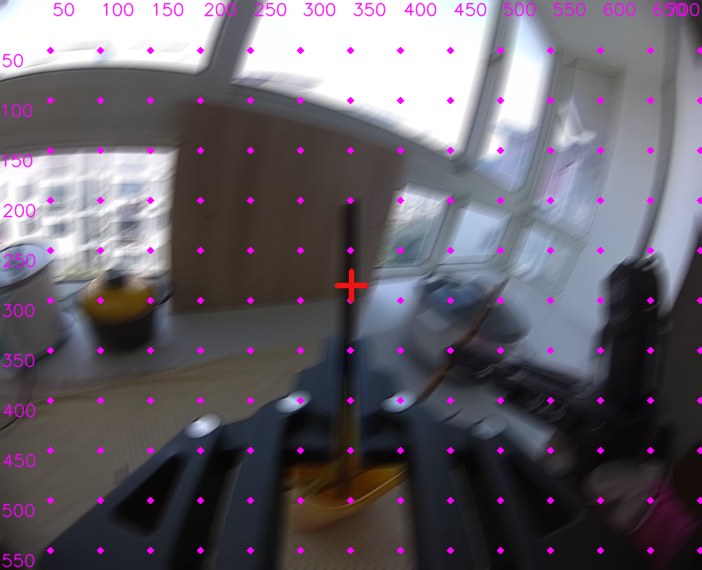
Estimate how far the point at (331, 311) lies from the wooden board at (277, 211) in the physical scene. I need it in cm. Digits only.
27.7
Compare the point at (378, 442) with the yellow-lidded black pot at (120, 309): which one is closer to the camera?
point at (378, 442)
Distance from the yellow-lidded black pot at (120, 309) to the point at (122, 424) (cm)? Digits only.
18.0
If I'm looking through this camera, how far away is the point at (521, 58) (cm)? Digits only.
88.5
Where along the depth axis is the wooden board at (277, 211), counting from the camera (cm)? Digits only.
55.7
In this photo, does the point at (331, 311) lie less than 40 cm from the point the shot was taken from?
No
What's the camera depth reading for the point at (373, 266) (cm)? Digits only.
80.4
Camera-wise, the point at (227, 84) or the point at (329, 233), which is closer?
point at (227, 84)
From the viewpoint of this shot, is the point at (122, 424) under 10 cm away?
No
